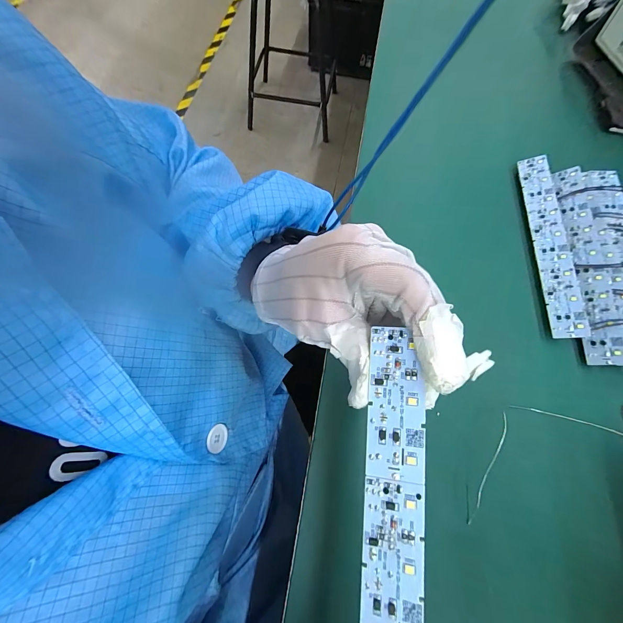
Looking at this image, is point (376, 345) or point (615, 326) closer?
point (376, 345)

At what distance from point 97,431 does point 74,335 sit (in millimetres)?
46

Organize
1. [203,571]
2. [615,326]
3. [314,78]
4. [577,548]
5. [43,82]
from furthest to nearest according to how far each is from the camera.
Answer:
[314,78] > [615,326] > [577,548] > [203,571] > [43,82]

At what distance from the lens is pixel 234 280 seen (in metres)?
0.204

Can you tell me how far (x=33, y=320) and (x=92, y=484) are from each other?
8.4 cm

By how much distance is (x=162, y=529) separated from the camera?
0.570ft

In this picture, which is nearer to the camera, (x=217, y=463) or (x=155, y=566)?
(x=155, y=566)

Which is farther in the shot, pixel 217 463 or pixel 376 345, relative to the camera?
pixel 217 463

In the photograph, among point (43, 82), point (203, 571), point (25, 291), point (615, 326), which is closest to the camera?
point (25, 291)

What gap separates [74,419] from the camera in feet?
0.431

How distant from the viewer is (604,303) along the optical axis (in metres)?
0.251

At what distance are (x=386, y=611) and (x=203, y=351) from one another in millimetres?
168

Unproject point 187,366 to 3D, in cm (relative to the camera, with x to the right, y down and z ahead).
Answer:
(-8.0, 3.6, 19.5)

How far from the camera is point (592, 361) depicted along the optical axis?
0.242m

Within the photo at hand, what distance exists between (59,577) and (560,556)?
0.963ft

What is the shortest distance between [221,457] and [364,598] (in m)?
0.130

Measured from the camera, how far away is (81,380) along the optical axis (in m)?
0.131

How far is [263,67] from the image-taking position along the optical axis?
4.867 ft

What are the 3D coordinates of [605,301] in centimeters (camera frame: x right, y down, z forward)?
(24.7, -0.9, 25.2)

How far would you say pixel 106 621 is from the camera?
0.460 feet

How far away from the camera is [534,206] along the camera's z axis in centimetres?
29.5

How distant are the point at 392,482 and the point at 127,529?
0.149m

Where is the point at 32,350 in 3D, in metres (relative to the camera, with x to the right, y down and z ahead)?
(-0.109, 0.015, 0.118)
